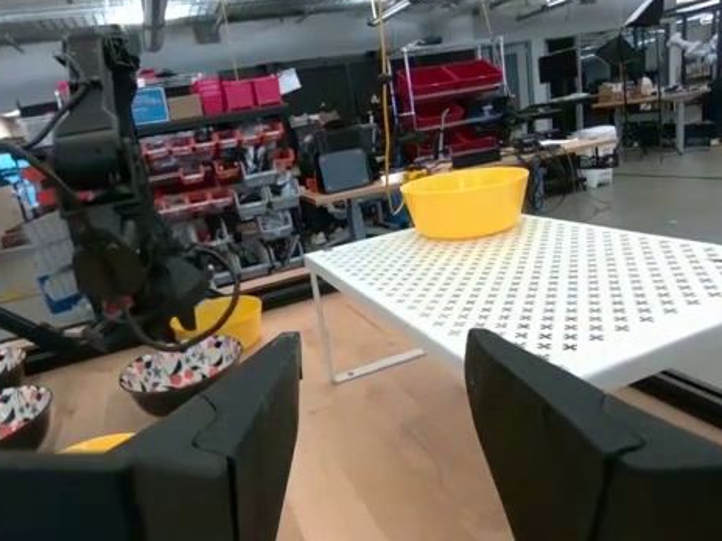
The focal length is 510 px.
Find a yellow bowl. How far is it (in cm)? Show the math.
Pixel: (464, 201)
Edges: (411, 211), (523, 195)
Span in pixels = sqrt((523 - 411)^2 + (211 - 195)^2) = 113 px
True span: about 9.9 cm
Depth = focal length * true span / span in pixels = 510 * 9.9 / 113 = 44.7 cm
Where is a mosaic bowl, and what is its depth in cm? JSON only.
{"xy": [206, 361], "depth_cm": 54.1}
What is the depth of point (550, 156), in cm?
287.9
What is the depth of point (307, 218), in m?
2.91
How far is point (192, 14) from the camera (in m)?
4.63
